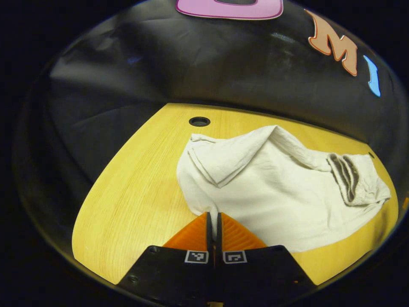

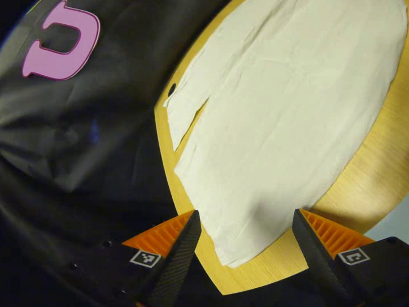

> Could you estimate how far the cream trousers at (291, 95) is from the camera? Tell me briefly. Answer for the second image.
Somewhere near 16.0cm.
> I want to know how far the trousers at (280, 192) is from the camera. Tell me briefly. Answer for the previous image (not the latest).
Approximately 15.4cm.
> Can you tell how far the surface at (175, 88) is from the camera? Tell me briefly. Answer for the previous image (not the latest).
35.3cm, roughly.
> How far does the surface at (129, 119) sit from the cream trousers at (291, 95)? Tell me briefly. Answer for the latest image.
Just about 63.9cm.
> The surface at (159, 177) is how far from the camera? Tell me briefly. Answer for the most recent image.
The camera is 80.4cm from the surface at (159, 177).
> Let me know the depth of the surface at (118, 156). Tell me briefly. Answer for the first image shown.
Somewhere near 21.3cm.
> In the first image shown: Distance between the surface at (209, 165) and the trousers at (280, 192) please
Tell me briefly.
Roughly 10.4cm in a straight line.
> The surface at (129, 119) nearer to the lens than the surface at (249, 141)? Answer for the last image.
No
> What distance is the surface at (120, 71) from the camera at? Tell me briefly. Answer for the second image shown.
It's roughly 53.0cm from the lens.
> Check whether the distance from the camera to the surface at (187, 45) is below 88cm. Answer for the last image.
Yes
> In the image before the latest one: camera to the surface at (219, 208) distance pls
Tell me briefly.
It's 14.4cm away.
